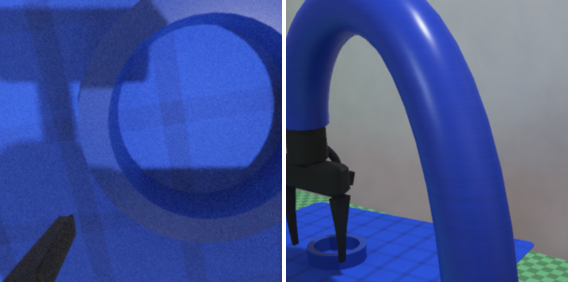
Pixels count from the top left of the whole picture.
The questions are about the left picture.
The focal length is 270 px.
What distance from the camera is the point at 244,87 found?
0.115 meters

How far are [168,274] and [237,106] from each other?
94 mm

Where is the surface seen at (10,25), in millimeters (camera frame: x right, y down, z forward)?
(-54, -48, 116)

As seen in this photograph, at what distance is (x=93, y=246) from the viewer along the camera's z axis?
0.140 meters

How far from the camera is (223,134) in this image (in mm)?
121

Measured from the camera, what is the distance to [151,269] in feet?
0.465

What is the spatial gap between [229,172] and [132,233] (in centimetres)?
5.7

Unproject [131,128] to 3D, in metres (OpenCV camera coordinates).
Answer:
(-0.004, -0.006, 0.123)

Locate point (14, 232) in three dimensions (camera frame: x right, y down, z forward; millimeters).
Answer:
(-64, 47, 141)

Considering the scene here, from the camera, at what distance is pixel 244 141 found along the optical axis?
0.397 feet

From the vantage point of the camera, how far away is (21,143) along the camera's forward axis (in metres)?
0.129

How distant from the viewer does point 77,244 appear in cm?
14.1

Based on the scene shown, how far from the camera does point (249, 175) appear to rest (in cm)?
12.5

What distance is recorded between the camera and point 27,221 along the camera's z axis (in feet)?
0.456

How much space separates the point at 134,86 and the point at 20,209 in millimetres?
83
